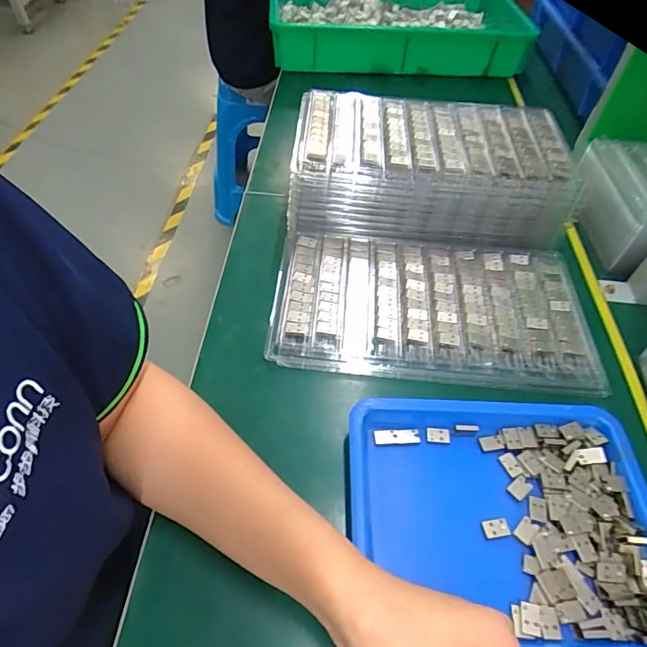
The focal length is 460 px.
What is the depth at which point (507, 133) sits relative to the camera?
51.0 centimetres

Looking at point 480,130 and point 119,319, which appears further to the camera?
point 480,130

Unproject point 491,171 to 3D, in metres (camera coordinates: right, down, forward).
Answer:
(0.171, -0.155, 0.472)

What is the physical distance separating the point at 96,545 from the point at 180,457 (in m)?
0.063

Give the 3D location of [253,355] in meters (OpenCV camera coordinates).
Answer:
(-0.063, 0.029, 0.418)

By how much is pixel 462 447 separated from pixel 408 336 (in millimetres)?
108

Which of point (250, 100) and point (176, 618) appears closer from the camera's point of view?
point (176, 618)

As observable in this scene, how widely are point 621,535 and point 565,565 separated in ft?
0.153

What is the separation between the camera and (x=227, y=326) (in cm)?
44.1

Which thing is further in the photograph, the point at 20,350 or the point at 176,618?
the point at 176,618

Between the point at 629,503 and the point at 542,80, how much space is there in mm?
699

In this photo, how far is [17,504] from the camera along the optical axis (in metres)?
0.187

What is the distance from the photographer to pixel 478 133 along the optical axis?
506 mm

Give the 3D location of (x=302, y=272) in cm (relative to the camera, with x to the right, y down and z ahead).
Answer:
(-2.1, -5.2, 46.7)

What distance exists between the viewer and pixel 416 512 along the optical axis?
346mm

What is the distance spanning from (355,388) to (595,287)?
0.284 m

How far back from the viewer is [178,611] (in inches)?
11.63

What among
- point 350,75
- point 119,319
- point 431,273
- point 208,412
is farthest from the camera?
point 350,75

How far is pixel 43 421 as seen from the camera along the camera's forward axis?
211 mm

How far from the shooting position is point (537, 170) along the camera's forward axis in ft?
1.552

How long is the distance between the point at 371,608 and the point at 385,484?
0.440 ft

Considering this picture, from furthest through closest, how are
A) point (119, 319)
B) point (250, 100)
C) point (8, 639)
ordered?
1. point (250, 100)
2. point (119, 319)
3. point (8, 639)

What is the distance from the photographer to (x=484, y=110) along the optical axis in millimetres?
535
